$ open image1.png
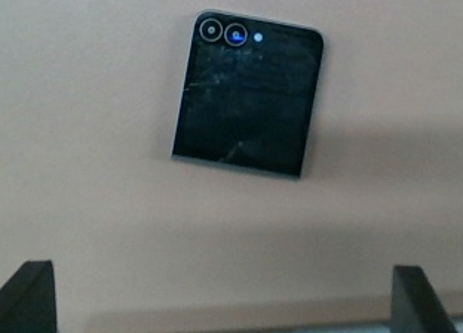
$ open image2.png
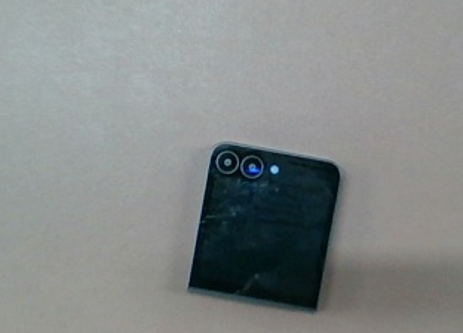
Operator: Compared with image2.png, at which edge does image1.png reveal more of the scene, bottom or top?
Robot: Bottom
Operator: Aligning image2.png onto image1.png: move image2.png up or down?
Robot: Up
